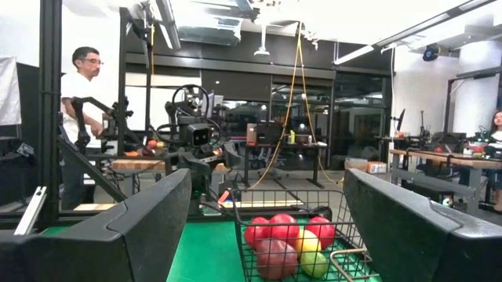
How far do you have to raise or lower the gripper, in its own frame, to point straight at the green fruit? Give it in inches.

13.2 inches down

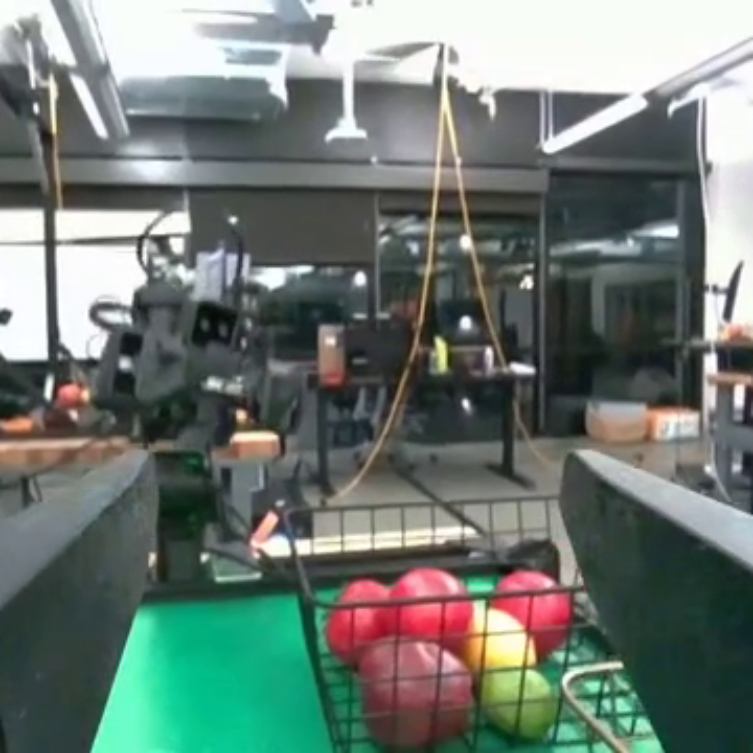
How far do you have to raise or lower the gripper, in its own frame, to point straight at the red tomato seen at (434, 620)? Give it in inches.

11.3 inches down

